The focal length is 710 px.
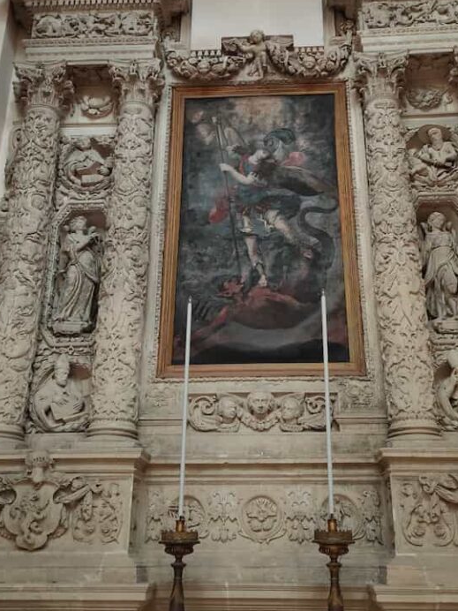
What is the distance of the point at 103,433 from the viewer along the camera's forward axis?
19.8 feet

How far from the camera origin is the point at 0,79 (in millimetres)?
7597

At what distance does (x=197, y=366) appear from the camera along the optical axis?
6542mm

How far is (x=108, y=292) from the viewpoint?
6589 mm

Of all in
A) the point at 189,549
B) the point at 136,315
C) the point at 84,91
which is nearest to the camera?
the point at 189,549

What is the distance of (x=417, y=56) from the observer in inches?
285

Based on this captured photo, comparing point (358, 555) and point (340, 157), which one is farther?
point (340, 157)

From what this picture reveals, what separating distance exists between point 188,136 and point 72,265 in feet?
6.07

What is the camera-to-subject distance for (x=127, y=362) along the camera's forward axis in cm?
633

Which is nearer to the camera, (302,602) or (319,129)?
(302,602)

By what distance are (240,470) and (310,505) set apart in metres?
0.64

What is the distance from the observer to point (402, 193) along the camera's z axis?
675cm

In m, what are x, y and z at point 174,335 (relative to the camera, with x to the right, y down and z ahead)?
(-0.51, 0.27, 6.71)

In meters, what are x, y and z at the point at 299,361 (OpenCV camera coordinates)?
(0.64, 0.50, 6.44)

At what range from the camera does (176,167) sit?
290 inches

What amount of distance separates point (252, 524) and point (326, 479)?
70 cm

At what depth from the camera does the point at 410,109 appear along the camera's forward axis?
7485 mm

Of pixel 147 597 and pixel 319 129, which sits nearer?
pixel 147 597

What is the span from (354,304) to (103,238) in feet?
8.55

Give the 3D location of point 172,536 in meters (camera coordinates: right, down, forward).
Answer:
(-0.35, 1.45, 4.57)

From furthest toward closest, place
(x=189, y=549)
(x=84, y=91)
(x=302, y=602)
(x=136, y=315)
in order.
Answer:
(x=84, y=91) → (x=136, y=315) → (x=302, y=602) → (x=189, y=549)

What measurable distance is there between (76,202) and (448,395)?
4094mm

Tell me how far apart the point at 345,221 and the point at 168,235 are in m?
1.77
